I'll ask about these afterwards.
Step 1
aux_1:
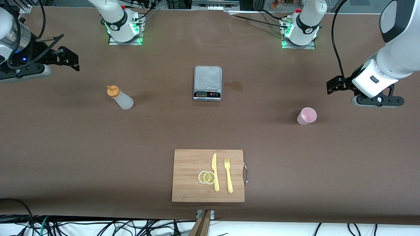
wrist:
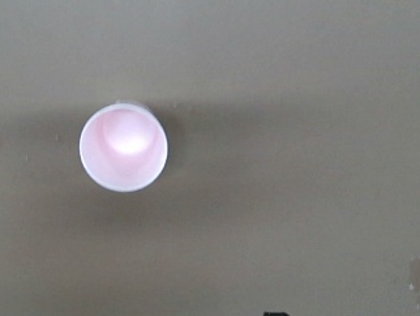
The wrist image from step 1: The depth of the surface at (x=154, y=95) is 50 cm.
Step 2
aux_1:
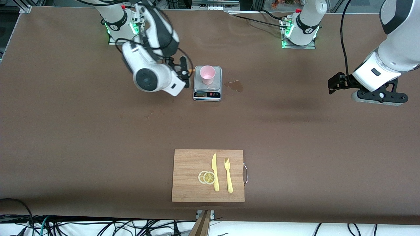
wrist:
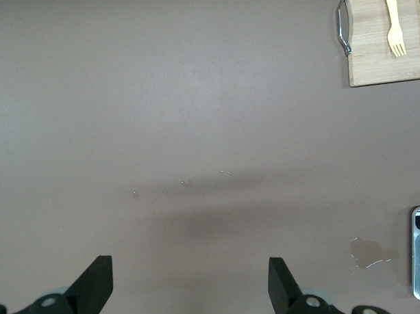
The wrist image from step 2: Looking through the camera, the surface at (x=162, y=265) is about 57 cm away.
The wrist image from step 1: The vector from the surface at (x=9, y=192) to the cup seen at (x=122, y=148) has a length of 13 cm.
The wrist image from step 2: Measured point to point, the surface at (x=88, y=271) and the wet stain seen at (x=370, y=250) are 60 cm apart.
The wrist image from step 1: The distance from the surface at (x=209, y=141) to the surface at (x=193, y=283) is 16 cm.
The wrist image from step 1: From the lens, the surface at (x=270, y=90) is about 52 cm away.
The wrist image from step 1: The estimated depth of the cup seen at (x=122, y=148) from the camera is 51 cm.
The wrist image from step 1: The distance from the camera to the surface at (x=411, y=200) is 57 cm.
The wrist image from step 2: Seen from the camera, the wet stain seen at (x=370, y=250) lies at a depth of 56 cm.
